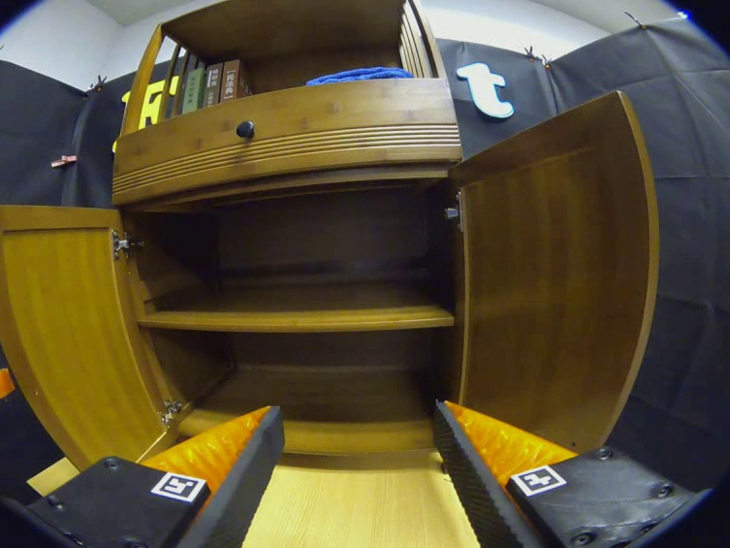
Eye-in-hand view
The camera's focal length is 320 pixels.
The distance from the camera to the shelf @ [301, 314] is 48.2cm.
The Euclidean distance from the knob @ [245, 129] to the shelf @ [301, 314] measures 32.5cm.
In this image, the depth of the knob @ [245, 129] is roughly 34.3cm.
